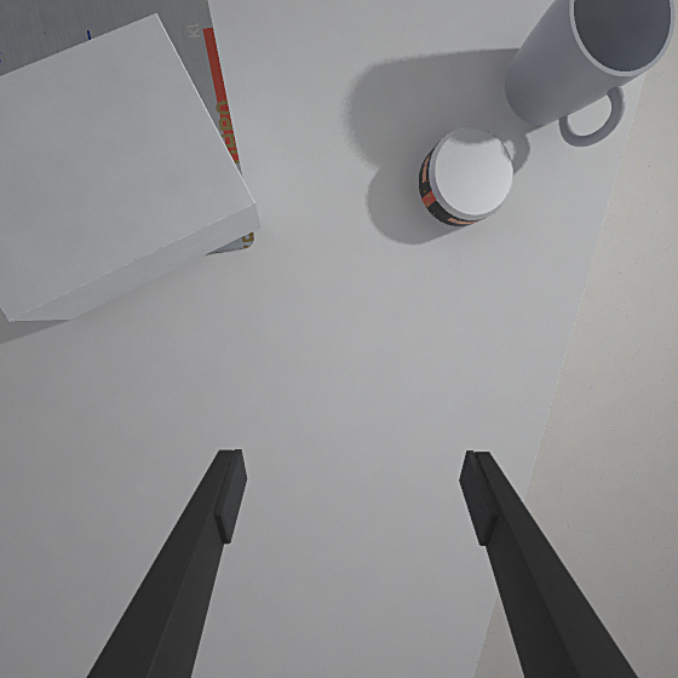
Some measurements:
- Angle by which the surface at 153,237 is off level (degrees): 0 degrees
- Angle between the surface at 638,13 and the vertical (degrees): 2 degrees
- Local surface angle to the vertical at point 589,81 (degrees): 2 degrees
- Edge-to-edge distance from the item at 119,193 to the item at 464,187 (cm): 16.0 cm
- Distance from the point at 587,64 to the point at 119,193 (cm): 36.7 cm
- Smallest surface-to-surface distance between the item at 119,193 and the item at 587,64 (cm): 27.6 cm
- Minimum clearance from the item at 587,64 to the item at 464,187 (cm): 5.0 cm
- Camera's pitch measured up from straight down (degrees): 10 degrees
